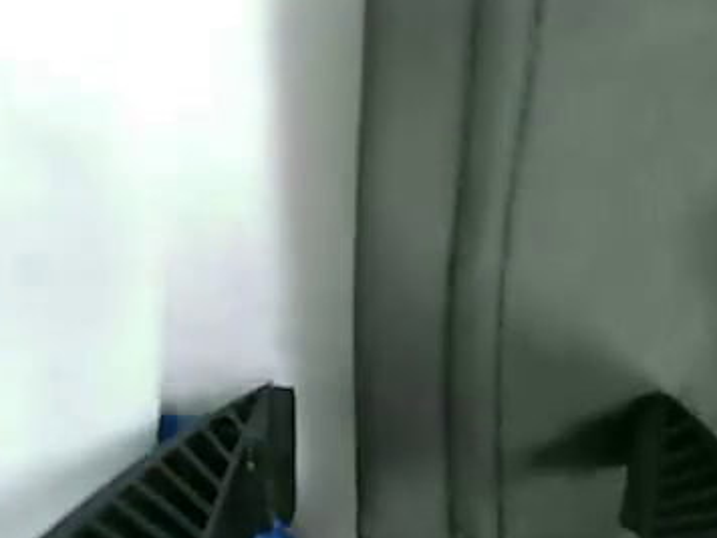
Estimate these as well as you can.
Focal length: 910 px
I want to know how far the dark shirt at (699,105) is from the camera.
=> ~0.115 meters
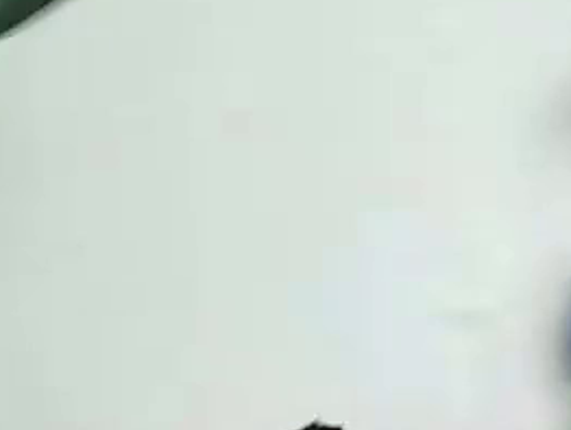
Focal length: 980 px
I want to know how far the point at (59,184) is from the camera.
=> ~0.428 meters
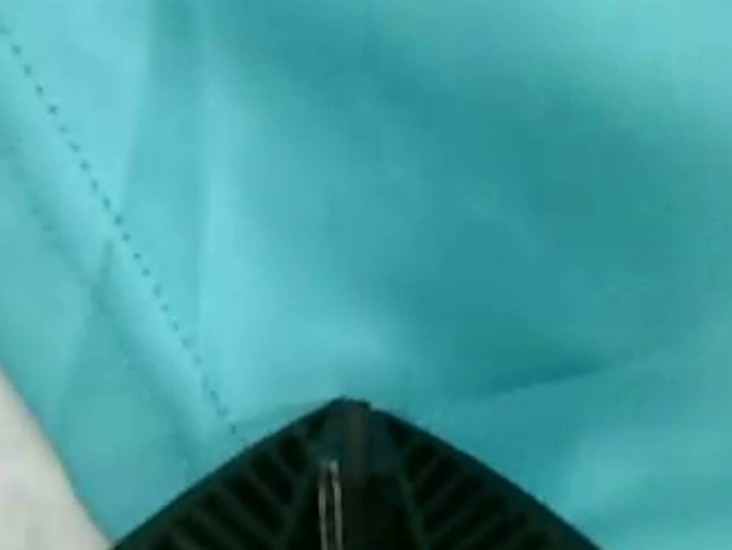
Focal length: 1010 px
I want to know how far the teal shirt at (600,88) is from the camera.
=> ~0.115 meters
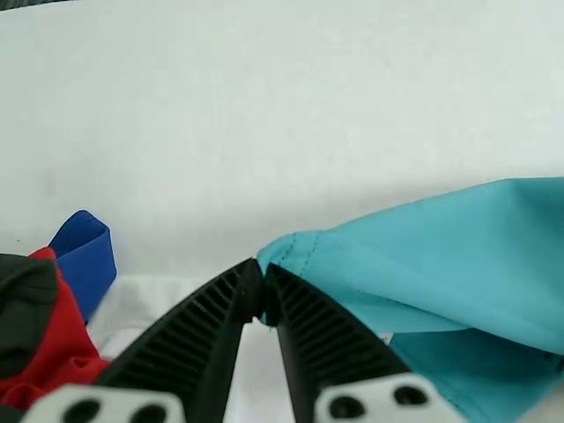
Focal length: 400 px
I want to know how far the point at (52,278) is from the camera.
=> ~0.164 meters
